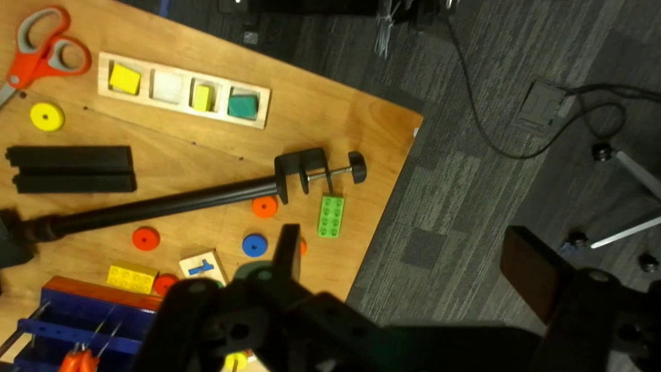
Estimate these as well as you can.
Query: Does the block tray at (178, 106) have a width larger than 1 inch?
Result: Yes
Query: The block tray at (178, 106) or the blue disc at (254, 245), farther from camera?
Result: The blue disc
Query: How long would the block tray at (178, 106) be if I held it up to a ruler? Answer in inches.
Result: 8.3 inches
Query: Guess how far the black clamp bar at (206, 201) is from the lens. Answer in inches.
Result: 20.4 inches
